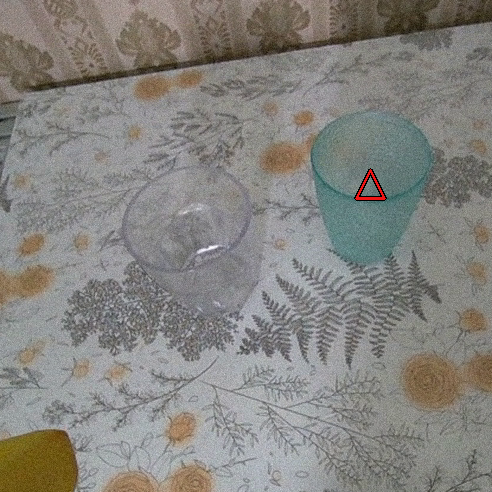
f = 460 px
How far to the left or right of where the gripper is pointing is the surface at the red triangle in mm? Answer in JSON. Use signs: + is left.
{"left_mm": -55}
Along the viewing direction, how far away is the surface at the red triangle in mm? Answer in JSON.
{"answer_mm": 361}
